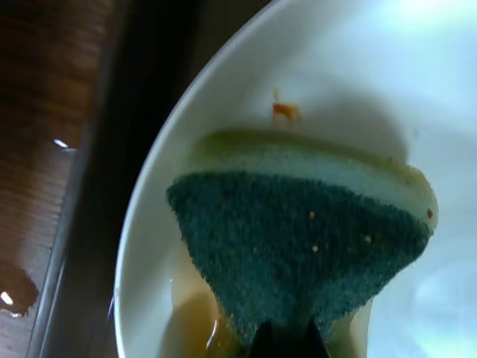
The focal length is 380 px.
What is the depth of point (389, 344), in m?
0.116
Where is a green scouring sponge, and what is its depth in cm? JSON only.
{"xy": [307, 214], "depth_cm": 8.5}
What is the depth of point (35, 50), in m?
0.098
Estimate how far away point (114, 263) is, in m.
0.112
